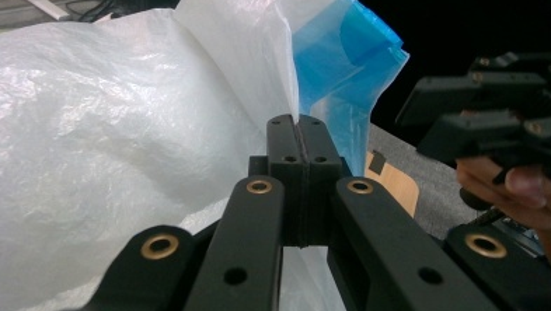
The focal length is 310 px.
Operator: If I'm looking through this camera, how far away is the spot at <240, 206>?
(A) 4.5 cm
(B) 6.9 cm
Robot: B
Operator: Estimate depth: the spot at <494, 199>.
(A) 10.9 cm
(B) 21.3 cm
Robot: B
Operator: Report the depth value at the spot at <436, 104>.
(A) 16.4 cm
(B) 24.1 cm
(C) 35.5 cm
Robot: A
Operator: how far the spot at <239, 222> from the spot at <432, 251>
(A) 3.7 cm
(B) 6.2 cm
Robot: A
